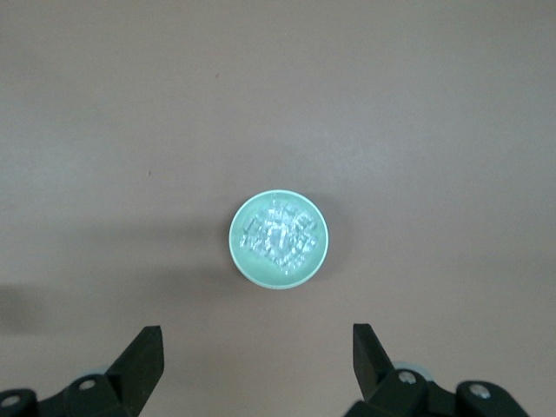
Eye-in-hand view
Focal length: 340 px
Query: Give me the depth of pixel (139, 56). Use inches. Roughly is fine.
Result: 19 inches.
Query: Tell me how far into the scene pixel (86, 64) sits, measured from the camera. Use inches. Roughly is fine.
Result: 19 inches.
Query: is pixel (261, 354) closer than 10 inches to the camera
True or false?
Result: False.
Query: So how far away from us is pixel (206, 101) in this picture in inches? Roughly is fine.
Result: 19 inches.
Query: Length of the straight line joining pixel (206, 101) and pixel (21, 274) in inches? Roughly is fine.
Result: 15 inches.
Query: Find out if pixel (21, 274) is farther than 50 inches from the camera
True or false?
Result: False.
